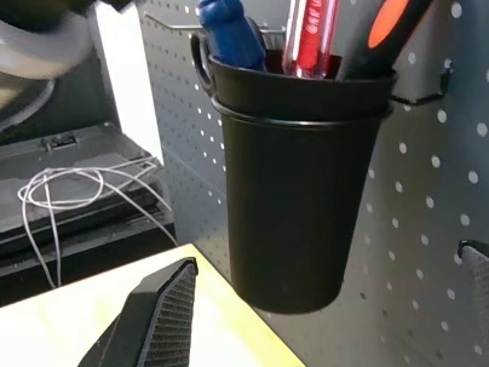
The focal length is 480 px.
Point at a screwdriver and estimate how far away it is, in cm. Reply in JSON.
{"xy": [386, 26], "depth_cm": 18.4}
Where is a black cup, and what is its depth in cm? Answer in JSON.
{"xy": [300, 136], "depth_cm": 17.7}
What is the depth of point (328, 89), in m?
0.17
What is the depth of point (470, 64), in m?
0.20
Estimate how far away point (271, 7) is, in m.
0.30
